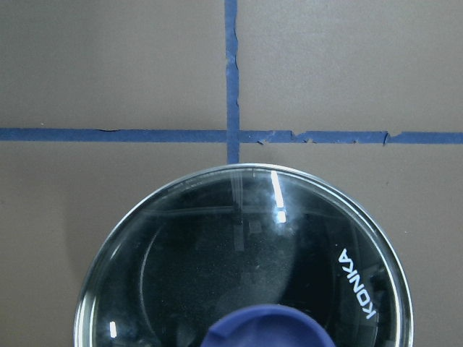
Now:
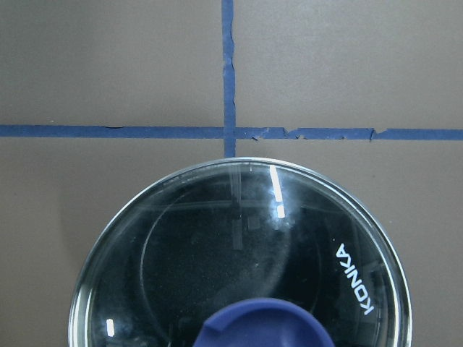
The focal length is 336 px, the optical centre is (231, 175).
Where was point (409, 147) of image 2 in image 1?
[426, 152]
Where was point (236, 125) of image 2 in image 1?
[240, 128]
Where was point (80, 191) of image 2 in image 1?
[72, 199]
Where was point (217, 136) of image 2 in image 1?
[219, 139]
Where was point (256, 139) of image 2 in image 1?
[261, 143]
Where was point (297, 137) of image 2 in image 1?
[305, 141]
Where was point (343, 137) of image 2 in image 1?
[355, 141]
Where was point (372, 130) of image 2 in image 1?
[385, 133]
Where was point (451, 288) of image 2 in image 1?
out of view
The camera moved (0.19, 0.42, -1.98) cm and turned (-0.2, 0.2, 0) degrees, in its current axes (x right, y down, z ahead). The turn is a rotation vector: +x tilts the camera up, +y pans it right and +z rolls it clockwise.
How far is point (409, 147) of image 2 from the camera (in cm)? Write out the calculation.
In image 1: (426, 152)
Lens distortion: small
With the camera's turn undone = (426, 152) rotated by (0.2, -0.2, 0) degrees = (424, 151)
Disparity in x = 424 - 409 = 15 px
Pixels from centre = 424 - 231 = 193 px
Depth = (focal length · move right - pixels from centre · move ahead) / disparity = (336 · 0.19 - 193 · (-1.98)) / 15 = (63.84 - (-382.14)) / 15 = 445.98 / 15 = 29.7 cm
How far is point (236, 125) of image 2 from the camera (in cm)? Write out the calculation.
In image 1: (240, 128)
Lens distortion: small
With the camera's turn undone = (240, 128) rotated by (0.2, -0.2, 0) degrees = (239, 127)
Disparity in x = 239 - 236 = 3 px, too small to triangulate
Estimated depth ≈ 28.7 cm
